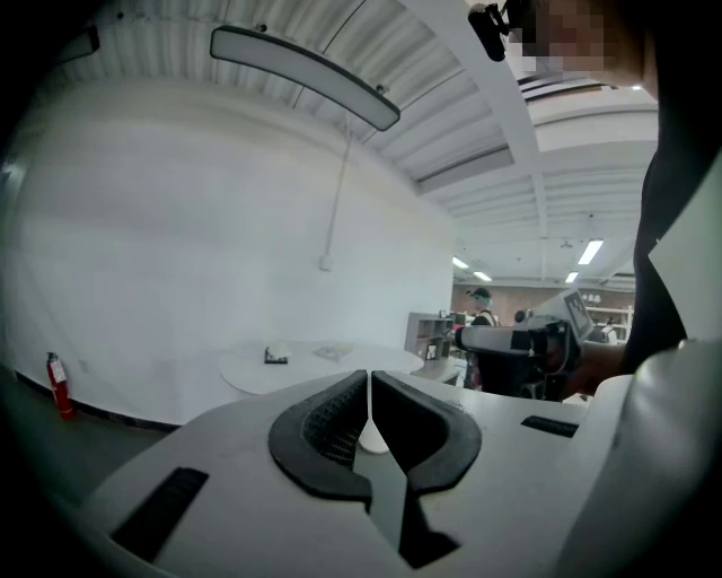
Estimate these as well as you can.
Nearer to camera: point (331, 262), or the table?
table
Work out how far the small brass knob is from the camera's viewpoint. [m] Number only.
Small brass knob not found.
is point (449, 305) nearer to camera compared to point (300, 324)
(yes/no)
No.
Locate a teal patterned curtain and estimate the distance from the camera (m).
Not in frame.
